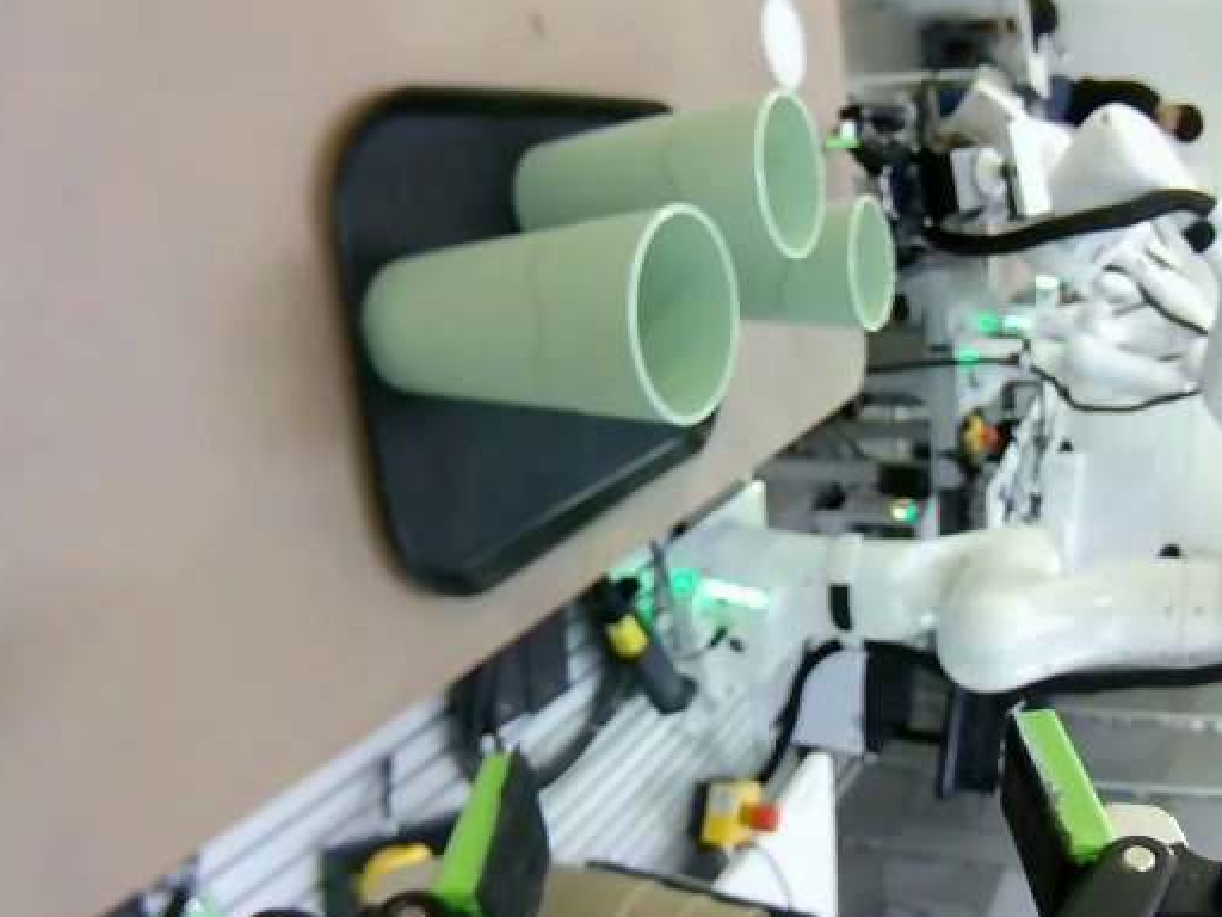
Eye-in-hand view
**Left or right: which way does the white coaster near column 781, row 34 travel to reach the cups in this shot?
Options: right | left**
left

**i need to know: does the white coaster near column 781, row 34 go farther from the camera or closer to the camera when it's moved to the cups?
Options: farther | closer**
closer

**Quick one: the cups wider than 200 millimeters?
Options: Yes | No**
No

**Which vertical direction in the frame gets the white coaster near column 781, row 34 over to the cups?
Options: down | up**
down

